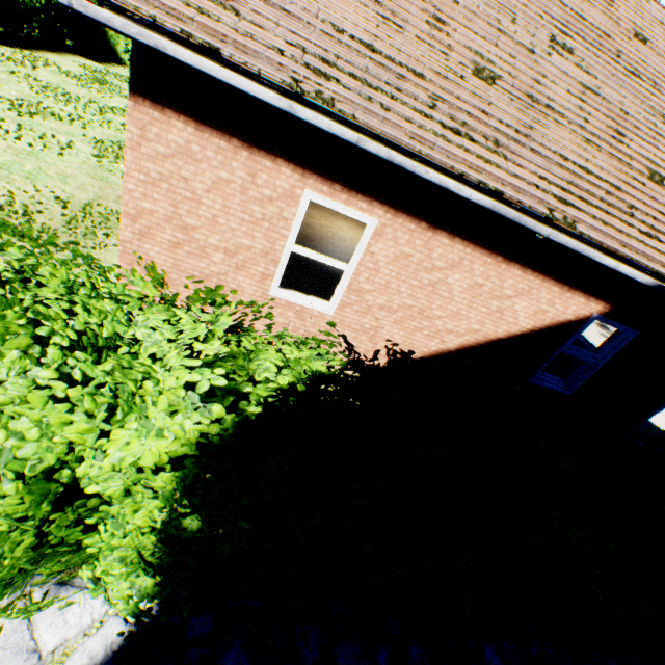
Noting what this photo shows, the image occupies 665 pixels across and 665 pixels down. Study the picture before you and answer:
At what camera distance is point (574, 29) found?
566 cm

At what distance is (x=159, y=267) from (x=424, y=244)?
3.75m

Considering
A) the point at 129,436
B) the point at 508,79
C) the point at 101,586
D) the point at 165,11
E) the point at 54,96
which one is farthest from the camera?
the point at 54,96

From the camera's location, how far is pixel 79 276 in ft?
7.10

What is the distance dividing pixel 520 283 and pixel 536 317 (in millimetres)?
790

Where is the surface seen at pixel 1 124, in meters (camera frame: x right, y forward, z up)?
(-8.29, 8.33, 5.22)

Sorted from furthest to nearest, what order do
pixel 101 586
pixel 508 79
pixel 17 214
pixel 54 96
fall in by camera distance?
pixel 54 96 → pixel 17 214 → pixel 508 79 → pixel 101 586

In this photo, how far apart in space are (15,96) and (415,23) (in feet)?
42.4

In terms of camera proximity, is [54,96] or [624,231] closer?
[624,231]

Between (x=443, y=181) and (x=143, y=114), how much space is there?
342 centimetres

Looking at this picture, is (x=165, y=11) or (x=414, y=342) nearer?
(x=165, y=11)

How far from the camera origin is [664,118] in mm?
5973

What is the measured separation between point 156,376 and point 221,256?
10.9ft

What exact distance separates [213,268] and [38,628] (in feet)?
12.6

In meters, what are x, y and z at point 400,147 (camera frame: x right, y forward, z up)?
(0.77, 3.75, 2.09)

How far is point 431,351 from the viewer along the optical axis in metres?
5.76

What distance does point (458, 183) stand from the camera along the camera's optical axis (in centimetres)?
406

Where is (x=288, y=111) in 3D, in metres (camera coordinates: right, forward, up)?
(-0.45, 3.37, 2.24)

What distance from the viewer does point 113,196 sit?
7637 mm

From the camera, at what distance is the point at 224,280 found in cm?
485

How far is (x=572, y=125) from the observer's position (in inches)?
194

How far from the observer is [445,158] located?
153 inches

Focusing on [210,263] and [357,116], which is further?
[210,263]
